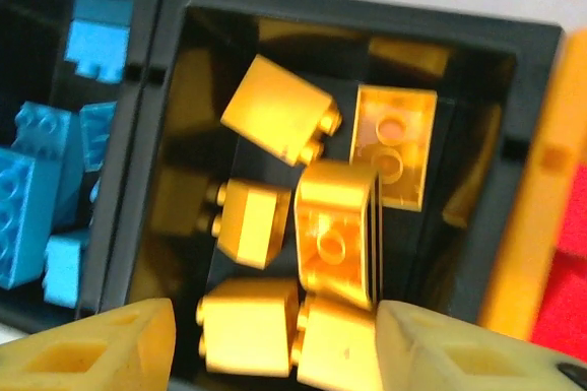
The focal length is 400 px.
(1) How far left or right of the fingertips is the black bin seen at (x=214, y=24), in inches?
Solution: 0.9 to the left
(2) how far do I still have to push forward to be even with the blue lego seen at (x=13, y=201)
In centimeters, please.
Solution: 10.0
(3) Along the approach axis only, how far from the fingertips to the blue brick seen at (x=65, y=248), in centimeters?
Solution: 9.3
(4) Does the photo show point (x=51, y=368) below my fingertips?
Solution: Yes
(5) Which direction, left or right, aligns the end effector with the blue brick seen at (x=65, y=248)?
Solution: left
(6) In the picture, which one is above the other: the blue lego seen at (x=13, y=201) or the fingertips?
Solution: The blue lego seen at (x=13, y=201)
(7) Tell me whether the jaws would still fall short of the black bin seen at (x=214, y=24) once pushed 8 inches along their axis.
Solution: No
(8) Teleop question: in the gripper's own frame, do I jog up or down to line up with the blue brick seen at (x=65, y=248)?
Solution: down
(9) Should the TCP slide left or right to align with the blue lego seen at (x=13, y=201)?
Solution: left
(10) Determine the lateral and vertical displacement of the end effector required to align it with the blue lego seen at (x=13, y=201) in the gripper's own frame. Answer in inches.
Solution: 5.1 to the left, 1.1 down
